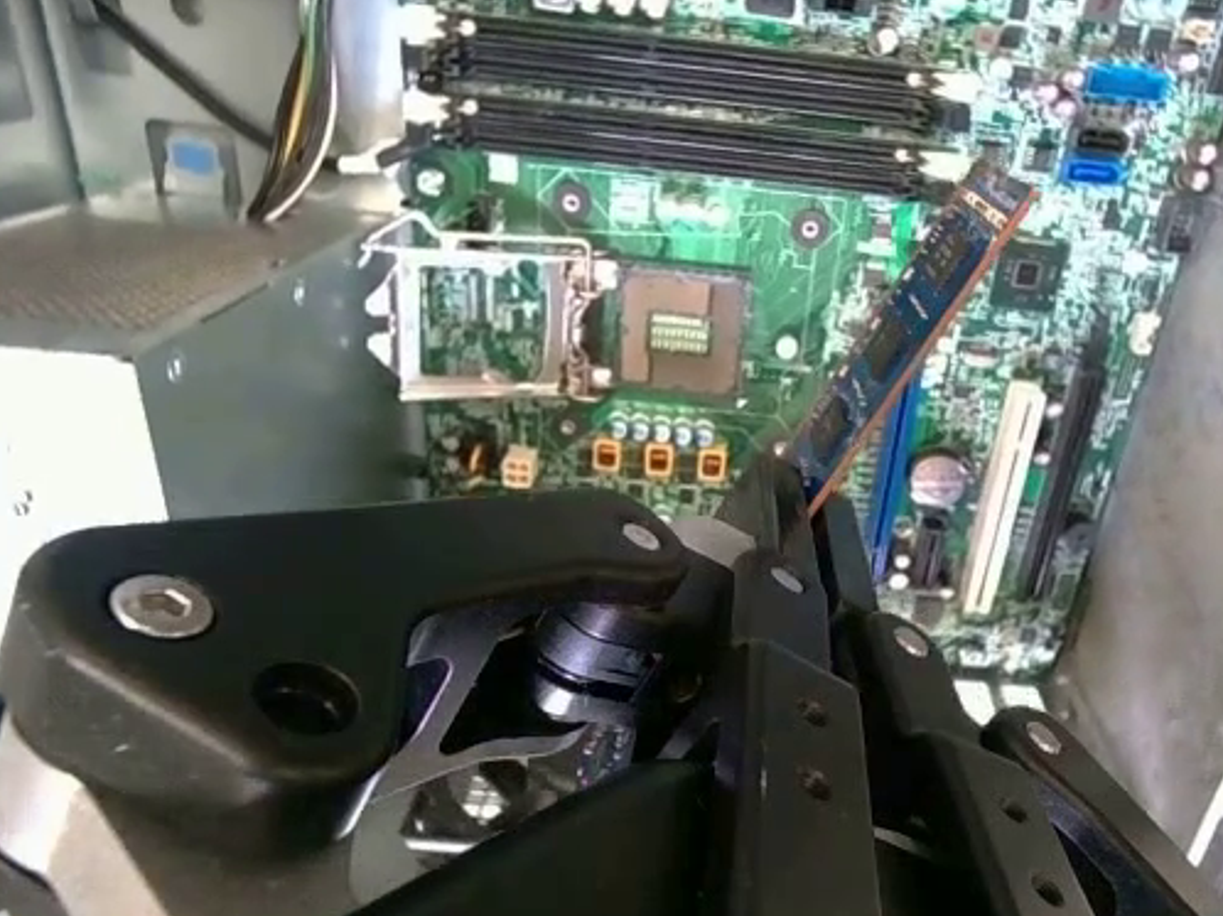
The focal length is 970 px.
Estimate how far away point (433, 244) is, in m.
0.294
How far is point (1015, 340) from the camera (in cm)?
32.4
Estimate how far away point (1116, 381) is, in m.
0.331
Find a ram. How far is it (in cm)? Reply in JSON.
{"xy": [914, 313], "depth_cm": 14.9}
